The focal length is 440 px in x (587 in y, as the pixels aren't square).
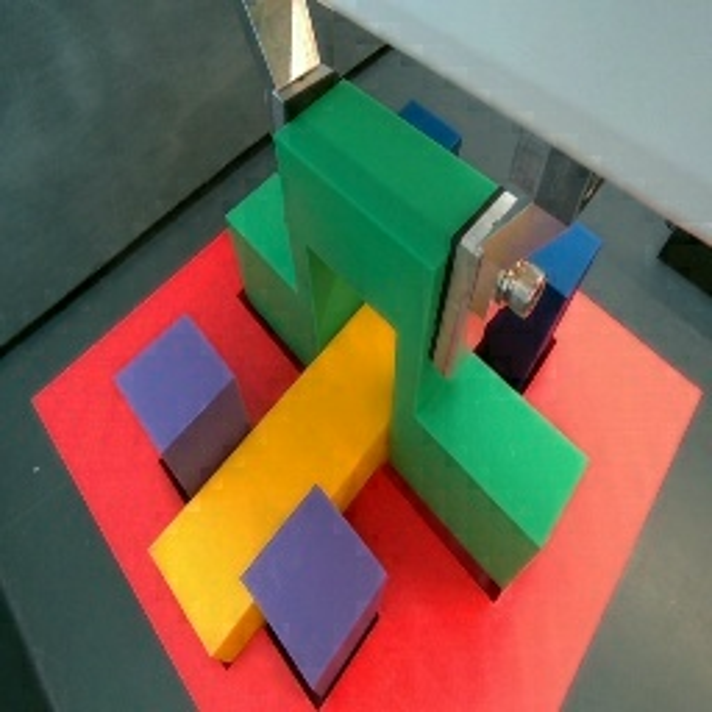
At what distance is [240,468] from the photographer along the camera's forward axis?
0.536 feet

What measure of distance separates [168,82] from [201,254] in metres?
0.14

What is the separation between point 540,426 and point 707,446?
185 millimetres

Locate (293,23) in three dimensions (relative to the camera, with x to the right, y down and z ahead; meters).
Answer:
(-0.017, -0.077, 0.133)

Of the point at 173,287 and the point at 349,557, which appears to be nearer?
the point at 349,557

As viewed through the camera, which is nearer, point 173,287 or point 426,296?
point 426,296

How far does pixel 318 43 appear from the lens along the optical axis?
14.65 inches

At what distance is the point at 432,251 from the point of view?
107 mm

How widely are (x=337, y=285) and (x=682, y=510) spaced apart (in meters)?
0.22

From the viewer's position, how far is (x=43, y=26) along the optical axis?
0.887ft

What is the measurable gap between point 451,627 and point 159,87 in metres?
0.32

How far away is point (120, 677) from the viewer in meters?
0.21

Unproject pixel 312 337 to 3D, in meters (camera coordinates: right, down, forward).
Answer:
(-0.015, -0.007, 0.188)

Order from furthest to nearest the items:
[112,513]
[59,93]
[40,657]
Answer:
[59,93]
[40,657]
[112,513]

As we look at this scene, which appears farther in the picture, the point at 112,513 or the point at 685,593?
the point at 685,593

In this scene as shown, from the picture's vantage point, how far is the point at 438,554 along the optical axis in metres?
0.18

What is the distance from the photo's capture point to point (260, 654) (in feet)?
0.53

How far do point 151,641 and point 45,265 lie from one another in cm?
19.4

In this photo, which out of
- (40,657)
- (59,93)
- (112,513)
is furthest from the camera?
(59,93)

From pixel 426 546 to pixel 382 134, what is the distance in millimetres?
122

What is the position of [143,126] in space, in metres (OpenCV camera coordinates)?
(-0.145, -0.124, 0.306)

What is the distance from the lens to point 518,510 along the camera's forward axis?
136 mm

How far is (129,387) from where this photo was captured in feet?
0.48
